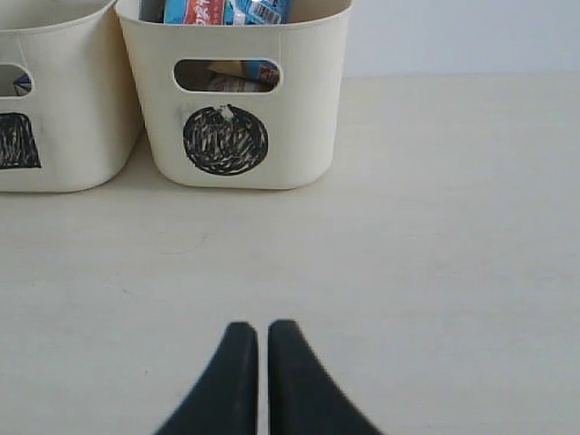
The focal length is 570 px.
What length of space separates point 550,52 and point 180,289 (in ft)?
1.654

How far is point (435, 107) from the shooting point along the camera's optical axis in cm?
60.4

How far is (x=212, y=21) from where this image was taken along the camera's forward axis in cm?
47.2

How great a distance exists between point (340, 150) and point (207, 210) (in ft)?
0.486

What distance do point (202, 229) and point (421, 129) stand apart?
9.93 inches

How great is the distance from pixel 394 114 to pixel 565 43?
21.7 cm

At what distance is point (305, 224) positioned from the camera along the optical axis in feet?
1.453

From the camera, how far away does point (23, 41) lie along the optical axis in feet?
1.229

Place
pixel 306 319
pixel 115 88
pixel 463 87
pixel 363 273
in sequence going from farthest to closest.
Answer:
pixel 463 87 → pixel 115 88 → pixel 363 273 → pixel 306 319

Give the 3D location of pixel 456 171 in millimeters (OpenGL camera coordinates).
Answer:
(144, 40, -502)

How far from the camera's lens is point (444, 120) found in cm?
58.0

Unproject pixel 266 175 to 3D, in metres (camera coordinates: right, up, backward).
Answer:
(-0.019, 0.034, -0.464)

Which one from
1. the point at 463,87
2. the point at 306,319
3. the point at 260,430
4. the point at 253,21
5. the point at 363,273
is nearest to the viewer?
the point at 260,430

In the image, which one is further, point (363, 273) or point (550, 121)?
point (550, 121)

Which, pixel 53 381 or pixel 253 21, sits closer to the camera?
pixel 53 381

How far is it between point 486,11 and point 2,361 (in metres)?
0.562

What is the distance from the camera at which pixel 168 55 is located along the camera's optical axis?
1.306 ft

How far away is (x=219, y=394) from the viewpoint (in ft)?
0.282

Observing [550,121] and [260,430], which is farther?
[550,121]

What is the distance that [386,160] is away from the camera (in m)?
0.518

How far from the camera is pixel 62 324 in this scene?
0.359 m

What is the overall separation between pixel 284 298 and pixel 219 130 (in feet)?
0.469

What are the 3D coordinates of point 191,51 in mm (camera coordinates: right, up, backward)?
(-68, 115, -392)
